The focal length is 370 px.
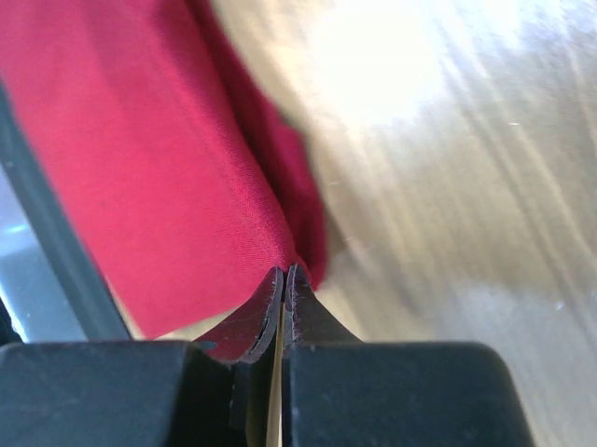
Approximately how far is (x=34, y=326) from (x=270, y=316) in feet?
2.421

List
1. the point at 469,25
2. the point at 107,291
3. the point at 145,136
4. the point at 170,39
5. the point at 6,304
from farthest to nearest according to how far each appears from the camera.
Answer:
the point at 6,304
the point at 107,291
the point at 145,136
the point at 170,39
the point at 469,25

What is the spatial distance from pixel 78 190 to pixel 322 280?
8.41 inches

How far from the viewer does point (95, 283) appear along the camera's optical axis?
395mm

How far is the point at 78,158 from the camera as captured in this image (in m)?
0.272

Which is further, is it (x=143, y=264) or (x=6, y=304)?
(x=6, y=304)

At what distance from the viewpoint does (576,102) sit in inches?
4.20

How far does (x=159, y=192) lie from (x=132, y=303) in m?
0.110

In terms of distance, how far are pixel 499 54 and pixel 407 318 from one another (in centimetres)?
11.1

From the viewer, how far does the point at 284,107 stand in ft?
0.563

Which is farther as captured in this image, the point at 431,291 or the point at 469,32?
the point at 431,291

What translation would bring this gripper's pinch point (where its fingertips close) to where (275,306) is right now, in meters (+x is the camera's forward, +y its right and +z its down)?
(-0.050, -0.001, 0.003)

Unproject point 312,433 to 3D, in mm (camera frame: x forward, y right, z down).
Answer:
(29, 1, 16)

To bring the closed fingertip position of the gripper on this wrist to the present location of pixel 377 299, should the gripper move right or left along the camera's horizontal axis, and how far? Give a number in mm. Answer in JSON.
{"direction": "right", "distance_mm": 42}

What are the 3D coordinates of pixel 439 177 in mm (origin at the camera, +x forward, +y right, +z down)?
(138, 52, -18)

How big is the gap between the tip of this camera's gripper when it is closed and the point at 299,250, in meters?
0.033

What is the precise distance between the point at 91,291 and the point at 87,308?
41mm

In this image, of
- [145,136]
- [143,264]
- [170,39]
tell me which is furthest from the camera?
[143,264]

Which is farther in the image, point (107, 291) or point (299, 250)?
point (107, 291)

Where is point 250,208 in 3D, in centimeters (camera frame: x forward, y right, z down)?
(17.9, -2.4, -0.9)

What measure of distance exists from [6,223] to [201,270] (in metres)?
0.481

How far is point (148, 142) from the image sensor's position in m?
0.221

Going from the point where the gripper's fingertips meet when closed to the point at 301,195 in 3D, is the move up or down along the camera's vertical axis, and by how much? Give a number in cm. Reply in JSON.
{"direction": "up", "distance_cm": 3.4}

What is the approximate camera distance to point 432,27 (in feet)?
0.405

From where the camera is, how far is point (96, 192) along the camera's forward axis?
0.271m

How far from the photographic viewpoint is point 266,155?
0.593 feet

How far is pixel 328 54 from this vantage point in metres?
0.149
